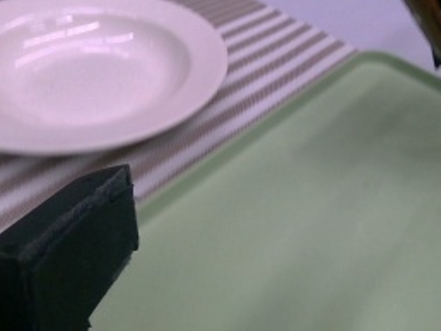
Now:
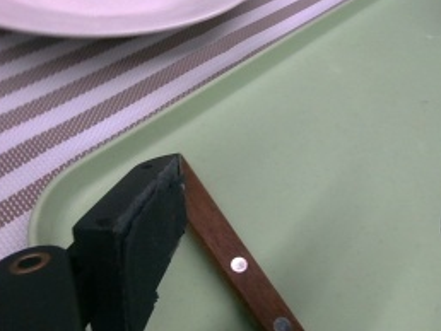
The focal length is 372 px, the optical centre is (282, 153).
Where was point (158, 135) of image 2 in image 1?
hidden
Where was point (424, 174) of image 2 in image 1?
[363, 255]
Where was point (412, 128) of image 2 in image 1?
[355, 211]
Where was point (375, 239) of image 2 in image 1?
[314, 321]
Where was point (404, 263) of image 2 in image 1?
out of view
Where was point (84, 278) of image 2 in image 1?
on the gripper
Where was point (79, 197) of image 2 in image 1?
hidden
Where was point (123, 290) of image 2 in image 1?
on the gripper
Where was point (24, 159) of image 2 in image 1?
hidden
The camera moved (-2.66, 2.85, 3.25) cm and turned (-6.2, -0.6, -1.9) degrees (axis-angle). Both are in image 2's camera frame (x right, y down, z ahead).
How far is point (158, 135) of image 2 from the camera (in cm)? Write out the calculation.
In image 1: hidden, so can't triangulate
Estimated depth ≈ 18.2 cm
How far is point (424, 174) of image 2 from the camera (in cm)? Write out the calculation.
In image 1: (363, 255)
Lens distortion: small
Corrected for the turn = (363, 255) rotated by (6.2, 0.6, 1.9) degrees = (362, 216)
Disparity in x = 362 − 424 = -62 px
Pixels from centre = 362 − 282 = 80 px
Depth = (focal length × move right − pixels from centre × move ahead) ÷ disparity = (372 × (-2.66) − 80 × 3.25) ÷ (-62) = (-989.52 − 260) ÷ (-62) = -1249.52 ÷ (-62) = 20.2 cm
